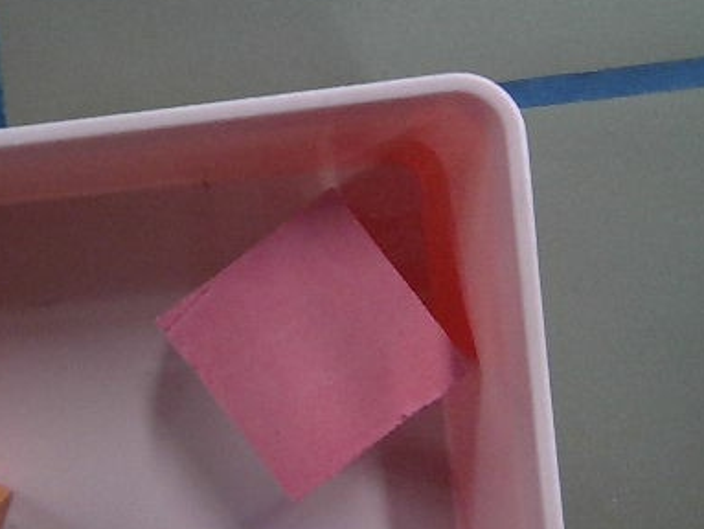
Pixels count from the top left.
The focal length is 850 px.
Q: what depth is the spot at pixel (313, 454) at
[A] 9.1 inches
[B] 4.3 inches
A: A
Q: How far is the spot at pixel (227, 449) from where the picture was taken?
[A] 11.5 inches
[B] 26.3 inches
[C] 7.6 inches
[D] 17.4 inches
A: A
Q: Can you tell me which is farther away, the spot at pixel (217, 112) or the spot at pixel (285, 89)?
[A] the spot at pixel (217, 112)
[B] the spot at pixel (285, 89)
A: B
